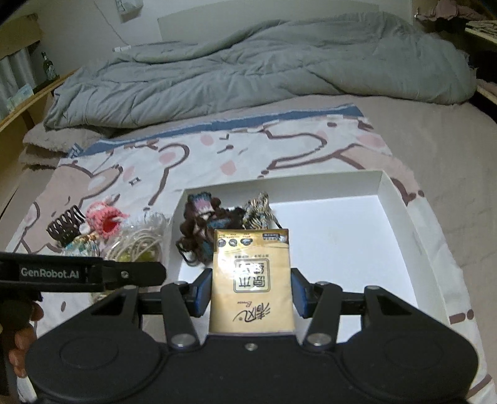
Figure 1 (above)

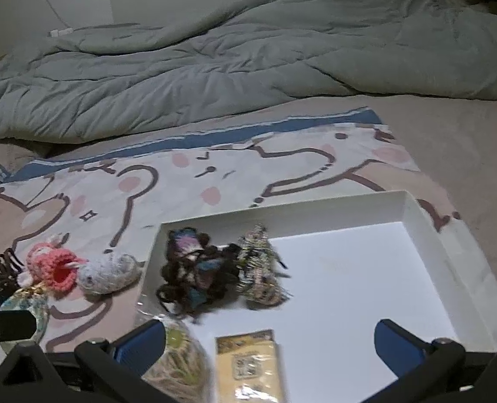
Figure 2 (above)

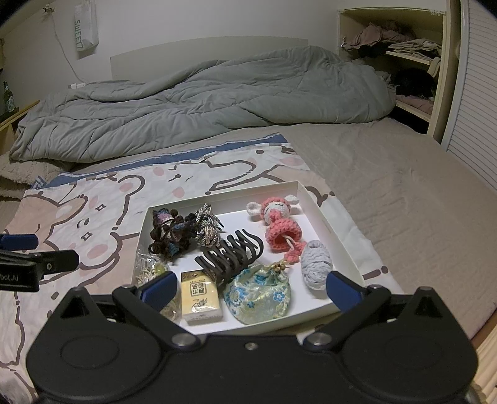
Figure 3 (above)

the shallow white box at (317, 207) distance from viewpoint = 40.1 cm.
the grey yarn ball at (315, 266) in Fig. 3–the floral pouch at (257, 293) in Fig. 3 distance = 8.8 cm.
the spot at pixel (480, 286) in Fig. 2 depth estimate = 27.9 cm.
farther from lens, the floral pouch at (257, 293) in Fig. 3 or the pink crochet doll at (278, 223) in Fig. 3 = The pink crochet doll.
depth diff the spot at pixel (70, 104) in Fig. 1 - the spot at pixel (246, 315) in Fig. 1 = 50.5 cm.
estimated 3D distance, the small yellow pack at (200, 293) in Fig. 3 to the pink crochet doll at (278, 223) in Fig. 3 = 16.1 cm.
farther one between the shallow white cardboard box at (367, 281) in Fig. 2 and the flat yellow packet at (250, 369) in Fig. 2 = The shallow white cardboard box.
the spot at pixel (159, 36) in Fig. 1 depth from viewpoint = 94.3 cm.
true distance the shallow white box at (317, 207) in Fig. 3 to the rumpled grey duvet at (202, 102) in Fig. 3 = 66.7 cm.
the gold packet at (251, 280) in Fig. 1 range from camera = 12.2 cm.
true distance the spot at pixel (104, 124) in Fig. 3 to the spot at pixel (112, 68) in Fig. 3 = 55.0 cm.
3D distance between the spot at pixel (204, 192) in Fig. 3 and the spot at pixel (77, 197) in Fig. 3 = 40.4 cm.
